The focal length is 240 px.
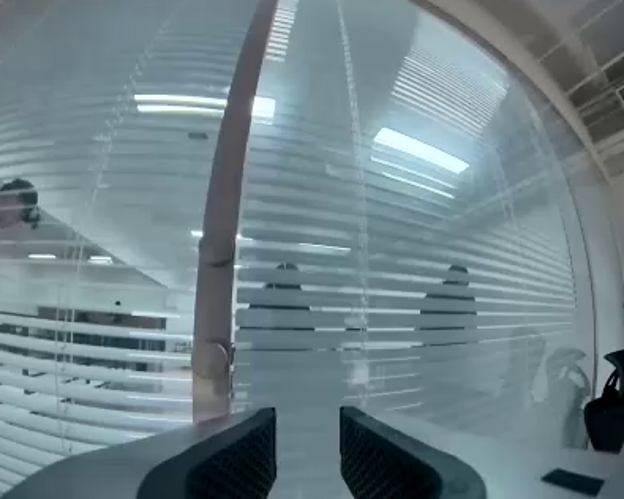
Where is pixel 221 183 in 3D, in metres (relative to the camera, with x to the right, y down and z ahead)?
(-0.084, -0.063, 0.218)

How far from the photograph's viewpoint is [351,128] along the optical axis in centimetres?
31.0

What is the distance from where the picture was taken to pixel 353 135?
1.008 ft

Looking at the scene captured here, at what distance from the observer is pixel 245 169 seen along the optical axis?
0.24 metres

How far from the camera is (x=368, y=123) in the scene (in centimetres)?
32.5

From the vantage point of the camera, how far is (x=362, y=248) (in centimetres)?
26.9

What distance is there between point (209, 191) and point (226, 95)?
131 millimetres

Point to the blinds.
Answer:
(433, 286)

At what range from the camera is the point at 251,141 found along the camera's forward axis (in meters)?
0.25

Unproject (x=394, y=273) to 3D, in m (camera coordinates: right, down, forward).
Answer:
(0.099, 0.028, 0.280)

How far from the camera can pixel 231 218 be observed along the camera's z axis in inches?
8.38

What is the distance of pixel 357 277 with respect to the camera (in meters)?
0.26

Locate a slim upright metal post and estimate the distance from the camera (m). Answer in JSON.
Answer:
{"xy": [221, 209], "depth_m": 0.212}
